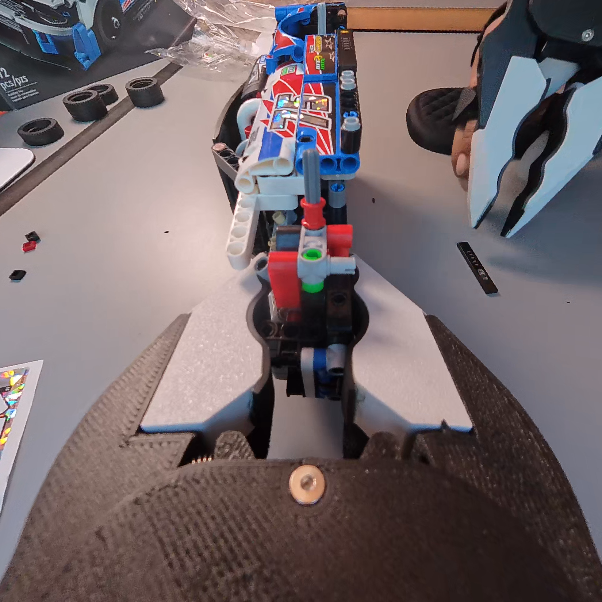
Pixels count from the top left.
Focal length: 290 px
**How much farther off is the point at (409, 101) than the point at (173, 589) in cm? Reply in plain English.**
The difference in camera distance, the point at (409, 101) minus the point at (173, 589), is 32.3 centimeters.

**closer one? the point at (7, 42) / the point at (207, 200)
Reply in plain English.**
Between the point at (7, 42) and the point at (207, 200), the one more in the foreground is the point at (207, 200).

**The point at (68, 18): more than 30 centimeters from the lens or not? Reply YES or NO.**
YES

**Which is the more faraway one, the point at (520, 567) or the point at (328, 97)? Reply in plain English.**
Between the point at (520, 567) and the point at (328, 97), the one lying at greater depth is the point at (328, 97).

